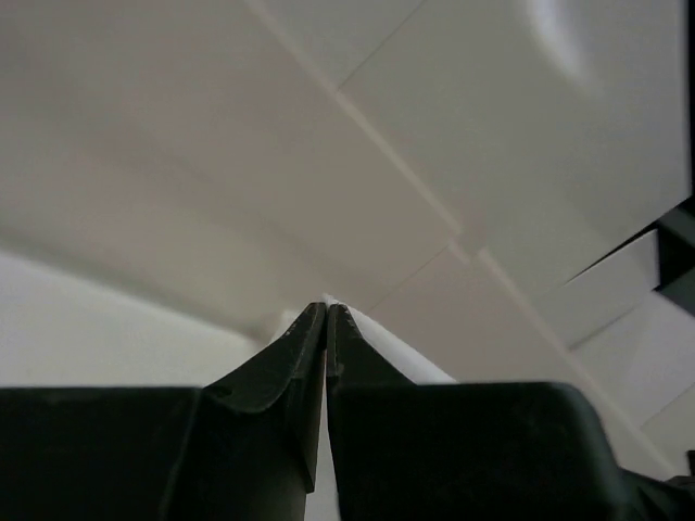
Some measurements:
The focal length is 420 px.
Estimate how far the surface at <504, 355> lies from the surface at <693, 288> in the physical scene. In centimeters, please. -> About 268.4cm apart.
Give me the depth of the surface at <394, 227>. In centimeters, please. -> 99.1cm.
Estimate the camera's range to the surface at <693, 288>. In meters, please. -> It's roughly 2.755m from the lens.
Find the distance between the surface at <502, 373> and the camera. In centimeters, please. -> Somewhere near 91.5cm.
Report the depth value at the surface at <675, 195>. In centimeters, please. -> Looks like 138.0cm.
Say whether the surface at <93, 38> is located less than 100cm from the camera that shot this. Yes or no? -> yes
